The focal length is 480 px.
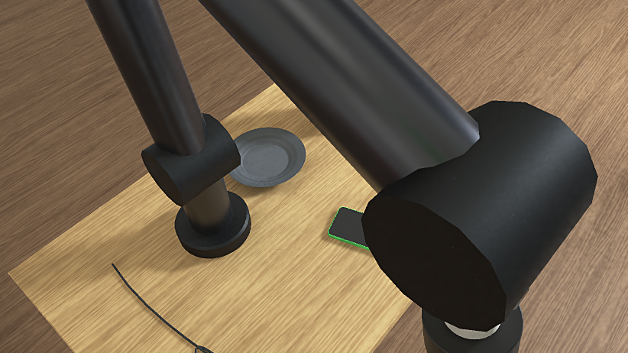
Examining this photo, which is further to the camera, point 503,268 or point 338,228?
point 338,228

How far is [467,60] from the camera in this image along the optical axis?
2352 mm

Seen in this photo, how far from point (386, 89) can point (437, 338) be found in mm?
216

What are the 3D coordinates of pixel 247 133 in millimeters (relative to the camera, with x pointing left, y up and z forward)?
(139, 90, 993)

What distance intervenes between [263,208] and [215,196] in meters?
0.152

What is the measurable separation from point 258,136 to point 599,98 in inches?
71.88

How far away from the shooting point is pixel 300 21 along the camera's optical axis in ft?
0.958

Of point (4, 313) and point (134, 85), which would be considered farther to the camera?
point (4, 313)

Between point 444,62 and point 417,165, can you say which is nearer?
point 417,165

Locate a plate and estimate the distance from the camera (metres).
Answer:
[268,157], 0.966 metres

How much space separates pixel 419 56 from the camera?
2391mm

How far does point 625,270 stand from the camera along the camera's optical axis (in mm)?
1575

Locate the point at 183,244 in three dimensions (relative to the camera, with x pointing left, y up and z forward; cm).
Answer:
(22.1, -11.5, 80.9)

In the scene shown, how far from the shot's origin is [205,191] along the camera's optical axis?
726 millimetres

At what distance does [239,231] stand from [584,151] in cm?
61.4

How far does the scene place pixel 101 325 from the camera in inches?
29.34

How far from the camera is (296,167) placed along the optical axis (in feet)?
3.046

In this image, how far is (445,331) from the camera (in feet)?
1.262
